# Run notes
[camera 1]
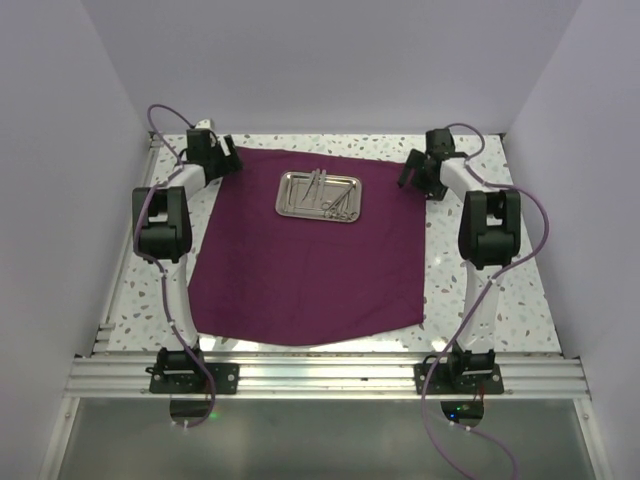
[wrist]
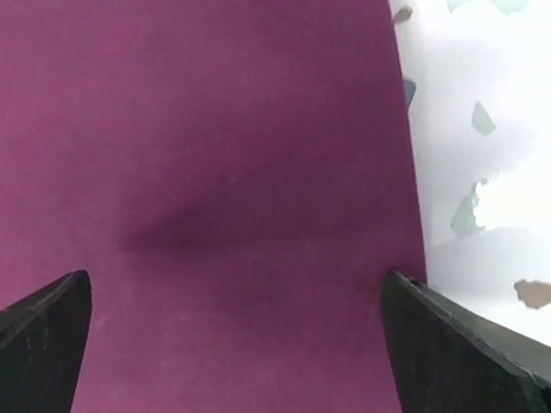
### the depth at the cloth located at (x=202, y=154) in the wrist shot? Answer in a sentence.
The distance between the camera and the cloth located at (x=202, y=154) in the wrist shot comes out to 5.8 inches.

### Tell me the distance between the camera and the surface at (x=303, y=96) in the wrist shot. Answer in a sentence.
The surface at (x=303, y=96) in the wrist shot sits 5.4 inches from the camera.

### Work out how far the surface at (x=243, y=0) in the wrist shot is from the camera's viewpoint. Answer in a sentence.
The estimated depth of the surface at (x=243, y=0) in the wrist shot from the camera is 5.2 inches.

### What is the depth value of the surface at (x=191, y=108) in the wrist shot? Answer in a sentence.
In camera coordinates, the surface at (x=191, y=108) in the wrist shot has a depth of 5.6 inches.

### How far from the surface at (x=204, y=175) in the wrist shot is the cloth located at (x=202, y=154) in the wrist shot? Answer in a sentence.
The Euclidean distance from the cloth located at (x=202, y=154) in the wrist shot to the surface at (x=204, y=175) in the wrist shot measures 0.2 inches.

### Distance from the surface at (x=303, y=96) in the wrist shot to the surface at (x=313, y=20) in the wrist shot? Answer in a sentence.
Going straight from the surface at (x=313, y=20) in the wrist shot to the surface at (x=303, y=96) in the wrist shot covers 0.7 inches.

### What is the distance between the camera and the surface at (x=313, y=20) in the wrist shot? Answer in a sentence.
The surface at (x=313, y=20) in the wrist shot appears at a camera distance of 5.2 inches.

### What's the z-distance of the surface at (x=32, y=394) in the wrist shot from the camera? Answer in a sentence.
From where the picture was taken, the surface at (x=32, y=394) in the wrist shot is about 4.0 inches away.

